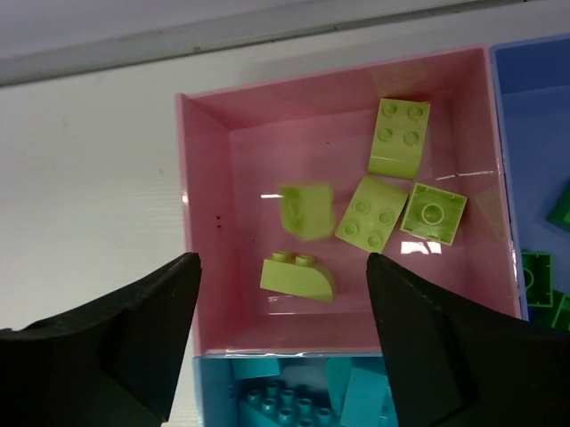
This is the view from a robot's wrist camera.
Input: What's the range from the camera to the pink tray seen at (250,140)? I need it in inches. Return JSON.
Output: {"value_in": 10.4}
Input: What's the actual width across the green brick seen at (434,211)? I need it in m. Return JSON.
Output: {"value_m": 0.032}
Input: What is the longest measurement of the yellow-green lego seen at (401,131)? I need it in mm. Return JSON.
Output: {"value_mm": 48}
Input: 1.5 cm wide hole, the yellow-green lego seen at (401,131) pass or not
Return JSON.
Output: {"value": false}
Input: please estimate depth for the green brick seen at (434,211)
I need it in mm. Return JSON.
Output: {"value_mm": 216}
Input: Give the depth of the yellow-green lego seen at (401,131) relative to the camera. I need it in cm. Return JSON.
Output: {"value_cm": 22.4}
